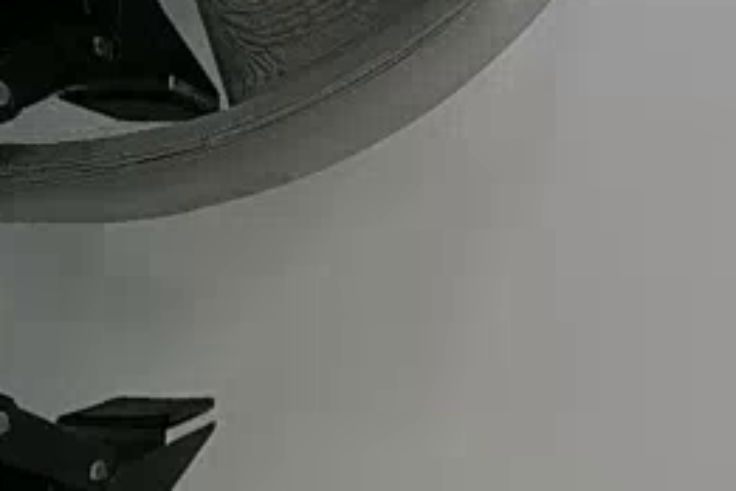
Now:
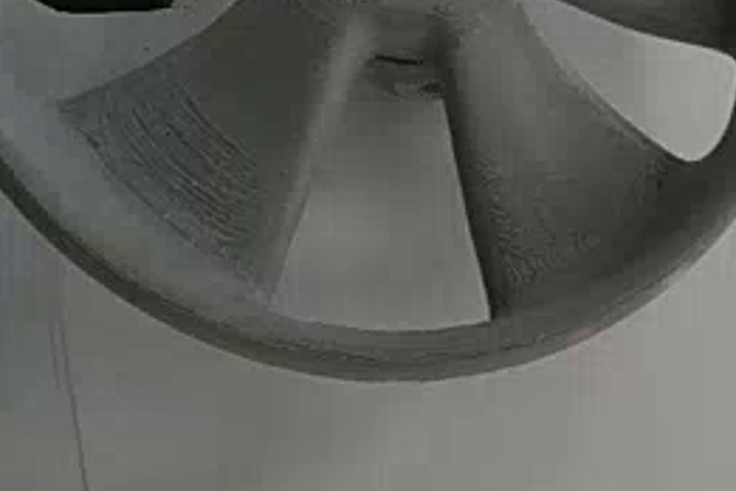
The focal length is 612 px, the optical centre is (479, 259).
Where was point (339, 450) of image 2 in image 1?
[168, 355]
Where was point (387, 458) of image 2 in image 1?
[226, 363]
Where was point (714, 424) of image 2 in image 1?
[646, 301]
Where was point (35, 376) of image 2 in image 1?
out of view
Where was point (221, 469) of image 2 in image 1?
[35, 385]
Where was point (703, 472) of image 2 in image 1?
[633, 365]
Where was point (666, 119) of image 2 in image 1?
out of view
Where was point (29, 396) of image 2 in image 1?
out of view
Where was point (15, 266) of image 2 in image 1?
out of view
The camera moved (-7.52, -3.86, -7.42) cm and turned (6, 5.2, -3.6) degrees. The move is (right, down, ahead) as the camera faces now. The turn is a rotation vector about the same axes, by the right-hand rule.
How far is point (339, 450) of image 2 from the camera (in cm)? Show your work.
Match in image 1: (168, 355)
Lens distortion: small
Without the rotation = (168, 355) rotated by (-6, -5.2, 3.6) degrees = (79, 406)
Parallax in x = 79 - 339 = -260 px
Pixels from centre = 79 - 479 = -400 px
Depth = (focal length * move right - pixels from centre * move ahead) / parallax = (612 * (-7.52) - (-400) * (-7.42)) / (-260) = (-4602.24 - 2968) / (-260) = -7570.24 / (-260) = 29.1 cm
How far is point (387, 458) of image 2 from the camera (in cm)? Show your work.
Match in image 1: (226, 363)
Lens distortion: small
Without the rotation = (226, 363) rotated by (-6, -5.2, 3.6) degrees = (143, 417)
Parallax in x = 143 - 387 = -244 px
Pixels from centre = 143 - 479 = -336 px
Depth = (focal length * move right - pixels from centre * move ahead) / parallax = (612 * (-7.52) - (-336) * (-7.42)) / (-244) = (-4602.24 - 2493.12) / (-244) = -7095.36 / (-244) = 29.1 cm
